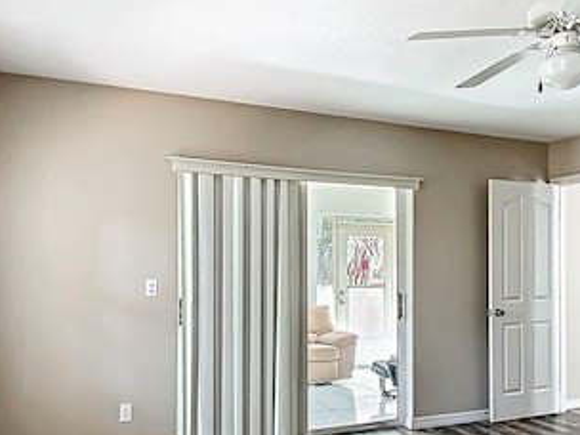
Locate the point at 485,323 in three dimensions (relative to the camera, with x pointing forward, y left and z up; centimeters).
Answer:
(563, -176, -95)

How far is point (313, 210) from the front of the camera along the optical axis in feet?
27.0

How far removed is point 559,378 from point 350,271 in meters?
3.22

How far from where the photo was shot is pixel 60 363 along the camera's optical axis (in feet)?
14.2

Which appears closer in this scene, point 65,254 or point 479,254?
point 65,254

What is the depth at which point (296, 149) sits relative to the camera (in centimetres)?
506

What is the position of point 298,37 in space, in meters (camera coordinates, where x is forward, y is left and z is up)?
(3.44, -0.06, 0.93)

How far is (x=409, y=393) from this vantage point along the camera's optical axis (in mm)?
5318

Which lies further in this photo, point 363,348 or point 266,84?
point 363,348

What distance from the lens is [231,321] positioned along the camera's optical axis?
188 inches

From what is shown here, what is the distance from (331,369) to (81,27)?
5.00m

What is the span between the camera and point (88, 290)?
4.43 m

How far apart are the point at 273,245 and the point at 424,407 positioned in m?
1.92

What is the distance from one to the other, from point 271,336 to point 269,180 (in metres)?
1.16

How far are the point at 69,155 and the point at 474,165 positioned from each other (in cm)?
331

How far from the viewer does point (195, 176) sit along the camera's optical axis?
4.75 m

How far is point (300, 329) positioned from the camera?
496cm

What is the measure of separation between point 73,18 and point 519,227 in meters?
4.01

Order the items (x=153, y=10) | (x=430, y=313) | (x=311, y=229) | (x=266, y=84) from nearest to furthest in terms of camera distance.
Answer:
(x=153, y=10) → (x=266, y=84) → (x=430, y=313) → (x=311, y=229)

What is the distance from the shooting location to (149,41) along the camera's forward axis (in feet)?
11.9

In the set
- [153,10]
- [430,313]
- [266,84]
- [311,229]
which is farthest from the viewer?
[311,229]

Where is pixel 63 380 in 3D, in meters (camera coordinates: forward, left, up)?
(4.34, 1.44, -1.06)

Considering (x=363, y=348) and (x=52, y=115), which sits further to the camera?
(x=363, y=348)
